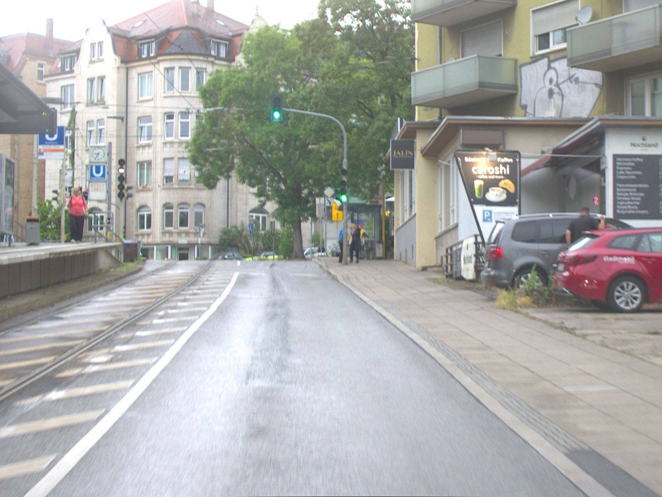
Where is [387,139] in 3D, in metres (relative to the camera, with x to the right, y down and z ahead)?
(2.28, -4.34, 56.80)

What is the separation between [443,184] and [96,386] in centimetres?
3538

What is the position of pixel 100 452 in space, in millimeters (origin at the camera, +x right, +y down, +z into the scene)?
(-1460, 1283, 9013)

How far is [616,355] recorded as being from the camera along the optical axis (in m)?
16.2

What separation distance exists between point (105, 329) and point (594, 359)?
22.4 feet

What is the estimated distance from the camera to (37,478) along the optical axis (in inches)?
324

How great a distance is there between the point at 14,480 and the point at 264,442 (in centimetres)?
219

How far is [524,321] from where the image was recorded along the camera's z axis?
21.8 metres

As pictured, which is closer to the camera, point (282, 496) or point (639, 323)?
point (282, 496)

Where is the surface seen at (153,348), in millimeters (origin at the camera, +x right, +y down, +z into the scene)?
(-2042, 1144, 16353)

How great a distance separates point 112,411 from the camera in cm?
1115

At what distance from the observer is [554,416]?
11278mm

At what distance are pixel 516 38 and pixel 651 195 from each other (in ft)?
42.6

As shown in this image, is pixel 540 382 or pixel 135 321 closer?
pixel 540 382

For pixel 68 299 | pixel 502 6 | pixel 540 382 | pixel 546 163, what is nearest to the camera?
pixel 540 382

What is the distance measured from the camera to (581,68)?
138 ft

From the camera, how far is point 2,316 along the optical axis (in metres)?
21.0

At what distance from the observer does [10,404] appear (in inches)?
445

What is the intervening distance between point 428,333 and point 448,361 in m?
3.84

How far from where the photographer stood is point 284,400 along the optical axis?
1207cm

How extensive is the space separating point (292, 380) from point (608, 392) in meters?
2.99

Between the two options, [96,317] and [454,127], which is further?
[454,127]

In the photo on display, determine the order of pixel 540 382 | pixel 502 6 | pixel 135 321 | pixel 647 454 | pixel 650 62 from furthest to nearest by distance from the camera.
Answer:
pixel 502 6, pixel 650 62, pixel 135 321, pixel 540 382, pixel 647 454
